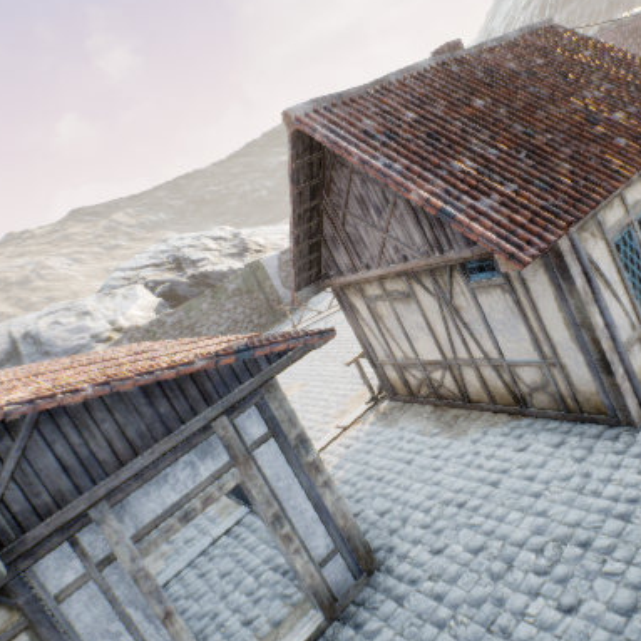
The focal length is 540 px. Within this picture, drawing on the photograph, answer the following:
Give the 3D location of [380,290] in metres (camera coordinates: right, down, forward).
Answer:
(1.19, -0.61, 10.14)

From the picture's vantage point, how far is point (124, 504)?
20.1 ft

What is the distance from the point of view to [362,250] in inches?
373

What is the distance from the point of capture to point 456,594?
637 cm

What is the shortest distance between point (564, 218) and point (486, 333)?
257 cm

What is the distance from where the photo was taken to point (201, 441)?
6442mm

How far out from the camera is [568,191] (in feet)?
22.2

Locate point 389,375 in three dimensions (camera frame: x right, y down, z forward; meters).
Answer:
(1.54, 1.13, 11.59)

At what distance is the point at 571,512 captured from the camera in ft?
21.0

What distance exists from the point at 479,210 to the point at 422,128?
2.06 meters

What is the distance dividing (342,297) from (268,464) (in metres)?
5.11

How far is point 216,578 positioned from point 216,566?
331mm

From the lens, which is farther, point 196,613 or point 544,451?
point 196,613

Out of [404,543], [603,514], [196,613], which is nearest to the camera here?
[603,514]

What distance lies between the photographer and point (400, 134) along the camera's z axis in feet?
25.1

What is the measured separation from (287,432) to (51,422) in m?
2.51

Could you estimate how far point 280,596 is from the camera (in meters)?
8.16

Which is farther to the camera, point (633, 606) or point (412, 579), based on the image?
point (412, 579)

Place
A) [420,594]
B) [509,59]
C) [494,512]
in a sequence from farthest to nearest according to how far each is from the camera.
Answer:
[509,59], [494,512], [420,594]

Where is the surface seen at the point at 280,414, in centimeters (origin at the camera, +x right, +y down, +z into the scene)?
(-44, 111, 694)

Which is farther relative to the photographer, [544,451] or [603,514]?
[544,451]

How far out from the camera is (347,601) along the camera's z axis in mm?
7214

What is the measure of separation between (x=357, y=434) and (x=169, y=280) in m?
23.8
